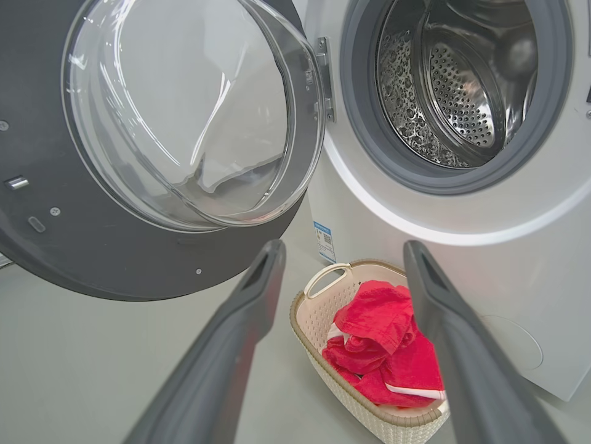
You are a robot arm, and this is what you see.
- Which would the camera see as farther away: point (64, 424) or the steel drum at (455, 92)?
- The steel drum at (455, 92).
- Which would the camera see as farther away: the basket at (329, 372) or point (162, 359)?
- Point (162, 359).
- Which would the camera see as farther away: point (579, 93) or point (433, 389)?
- Point (433, 389).
